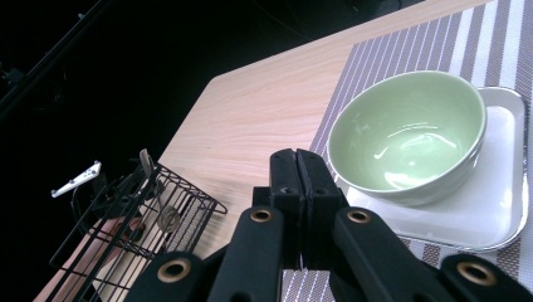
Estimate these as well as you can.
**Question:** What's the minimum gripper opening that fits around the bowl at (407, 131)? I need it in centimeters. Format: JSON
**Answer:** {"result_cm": 11.9}

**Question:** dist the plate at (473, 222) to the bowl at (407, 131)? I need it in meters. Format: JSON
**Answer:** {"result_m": 0.098}

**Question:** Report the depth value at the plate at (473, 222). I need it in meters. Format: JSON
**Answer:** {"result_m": 0.211}

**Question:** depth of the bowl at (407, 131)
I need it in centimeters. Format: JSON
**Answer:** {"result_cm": 27.1}

